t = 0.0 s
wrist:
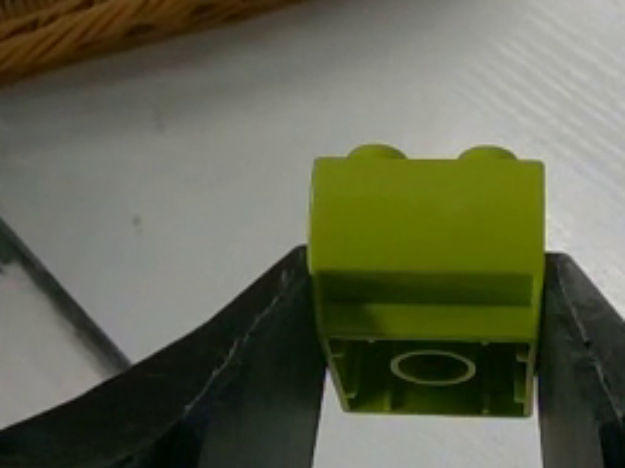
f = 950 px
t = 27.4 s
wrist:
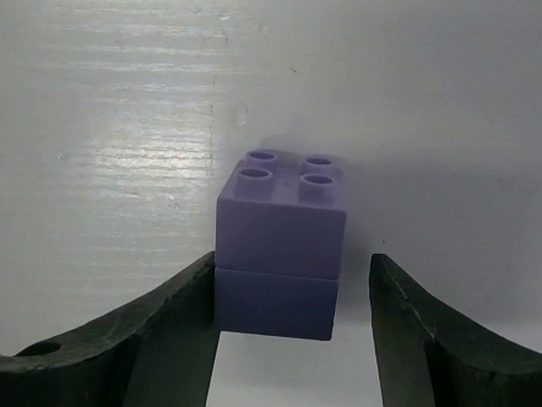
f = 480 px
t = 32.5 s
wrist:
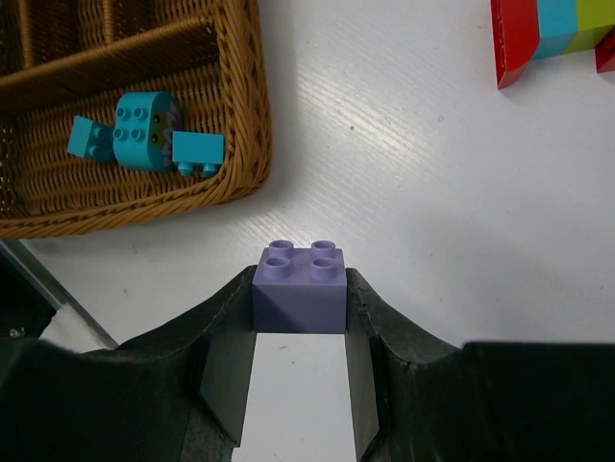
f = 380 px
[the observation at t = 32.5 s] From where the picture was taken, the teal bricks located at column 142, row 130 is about 282 mm away.
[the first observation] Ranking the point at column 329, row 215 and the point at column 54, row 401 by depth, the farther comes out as the point at column 54, row 401.
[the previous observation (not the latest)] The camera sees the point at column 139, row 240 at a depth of 157 mm.
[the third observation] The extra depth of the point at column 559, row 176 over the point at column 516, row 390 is 211 mm.
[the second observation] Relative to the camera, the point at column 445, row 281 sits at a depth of 152 mm.
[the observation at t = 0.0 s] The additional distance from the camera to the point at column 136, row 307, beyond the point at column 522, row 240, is 271 mm.
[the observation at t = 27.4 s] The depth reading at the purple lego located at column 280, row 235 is 117 mm.
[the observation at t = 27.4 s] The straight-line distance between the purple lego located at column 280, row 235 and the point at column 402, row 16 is 66 mm.
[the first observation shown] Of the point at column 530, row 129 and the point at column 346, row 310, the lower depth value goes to the point at column 346, row 310.
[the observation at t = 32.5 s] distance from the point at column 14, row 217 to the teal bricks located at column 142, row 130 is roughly 184 mm
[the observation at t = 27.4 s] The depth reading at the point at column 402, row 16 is 124 mm.
